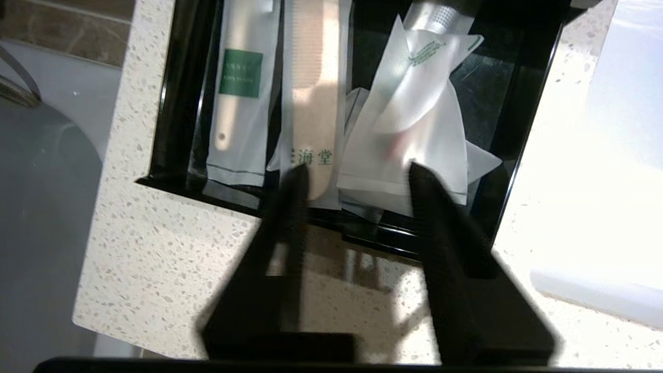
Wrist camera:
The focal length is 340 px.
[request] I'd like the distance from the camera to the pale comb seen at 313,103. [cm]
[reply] Roughly 19.9 cm from the viewpoint.
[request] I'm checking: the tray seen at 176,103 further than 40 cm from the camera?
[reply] no
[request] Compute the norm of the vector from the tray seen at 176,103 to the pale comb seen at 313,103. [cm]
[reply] My estimate is 9.1 cm.
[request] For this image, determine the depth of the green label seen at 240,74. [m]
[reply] Roughly 0.213 m.
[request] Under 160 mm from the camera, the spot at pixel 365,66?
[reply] no
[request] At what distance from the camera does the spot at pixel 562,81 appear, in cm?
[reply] I'd estimate 21.6 cm.
